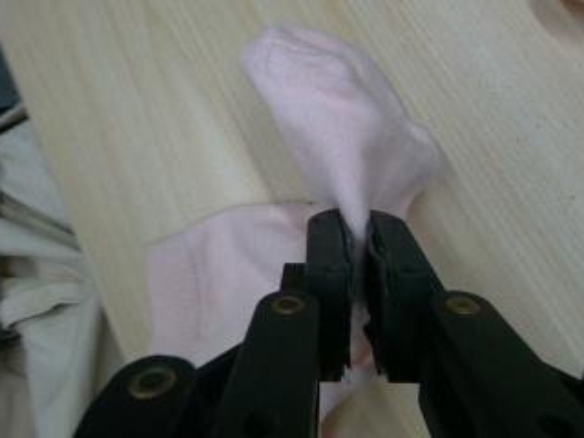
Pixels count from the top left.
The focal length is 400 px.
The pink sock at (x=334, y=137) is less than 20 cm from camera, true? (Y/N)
Y

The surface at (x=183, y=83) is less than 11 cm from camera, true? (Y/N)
N

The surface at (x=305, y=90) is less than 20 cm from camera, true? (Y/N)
Y

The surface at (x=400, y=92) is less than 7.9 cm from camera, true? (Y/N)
N

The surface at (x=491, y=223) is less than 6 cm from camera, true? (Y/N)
N

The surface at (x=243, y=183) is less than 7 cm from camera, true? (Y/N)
N

